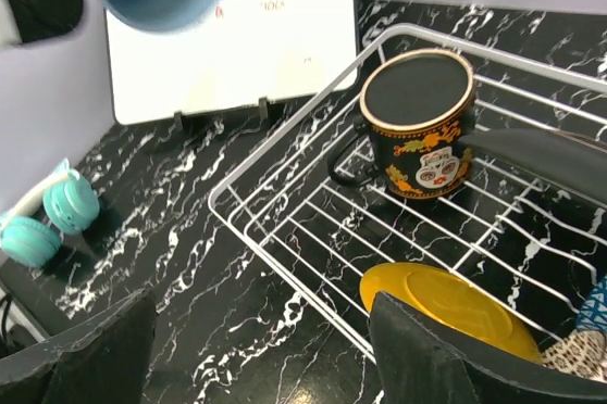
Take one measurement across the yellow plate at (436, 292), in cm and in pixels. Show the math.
Real span ~ 13.3 cm
Edge pixels: (362, 278), (526, 327)
Span in pixels = sqrt((526 - 362)**2 + (327 - 278)**2) = 171 px
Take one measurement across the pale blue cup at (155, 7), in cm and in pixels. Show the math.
Real span ~ 5.7 cm
Edge pixels: (106, 7), (213, 7)
Span in pixels = 213 - 106 = 107 px
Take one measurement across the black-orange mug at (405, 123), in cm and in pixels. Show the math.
Real span ~ 14.4 cm
Edge pixels: (393, 191), (420, 49)
Span in pixels = sqrt((420 - 393)**2 + (191 - 49)**2) = 145 px
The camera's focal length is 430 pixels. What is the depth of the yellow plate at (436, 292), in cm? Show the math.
Depth = focal length * real span / span in pixels = 430 * 13.3 / 171 = 33.4 cm
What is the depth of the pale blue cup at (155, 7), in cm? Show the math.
Depth = focal length * real span / span in pixels = 430 * 5.7 / 107 = 22.9 cm
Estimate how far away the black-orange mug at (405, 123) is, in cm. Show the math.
Depth = focal length * real span / span in pixels = 430 * 14.4 / 145 = 42.7 cm
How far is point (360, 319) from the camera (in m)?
0.45
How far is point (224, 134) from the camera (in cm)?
67.5
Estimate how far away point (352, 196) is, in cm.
52.9
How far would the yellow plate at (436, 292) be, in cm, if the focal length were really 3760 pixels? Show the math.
Depth = focal length * real span / span in pixels = 3760 * 13.3 / 171 = 292.4 cm
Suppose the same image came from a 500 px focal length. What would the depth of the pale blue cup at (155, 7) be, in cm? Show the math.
Depth = focal length * real span / span in pixels = 500 * 5.7 / 107 = 26.6 cm
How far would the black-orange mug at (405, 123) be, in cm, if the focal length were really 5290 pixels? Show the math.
Depth = focal length * real span / span in pixels = 5290 * 14.4 / 145 = 525.4 cm
